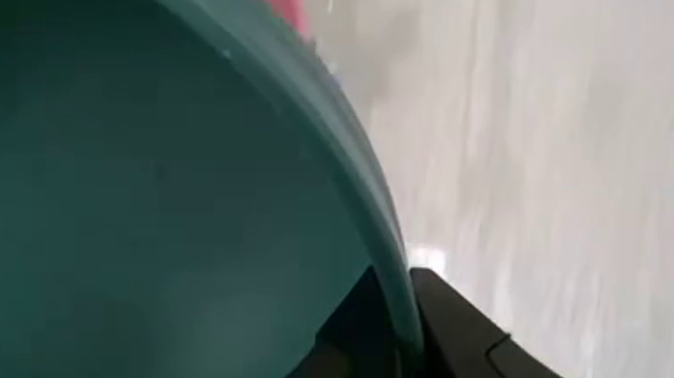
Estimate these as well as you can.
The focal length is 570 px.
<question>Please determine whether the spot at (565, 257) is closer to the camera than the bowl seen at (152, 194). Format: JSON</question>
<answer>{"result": false}</answer>
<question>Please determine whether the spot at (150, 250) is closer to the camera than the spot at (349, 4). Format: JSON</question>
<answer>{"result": true}</answer>
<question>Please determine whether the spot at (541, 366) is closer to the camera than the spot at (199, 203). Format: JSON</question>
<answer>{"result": true}</answer>
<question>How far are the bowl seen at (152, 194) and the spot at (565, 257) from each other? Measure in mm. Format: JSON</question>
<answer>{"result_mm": 329}</answer>
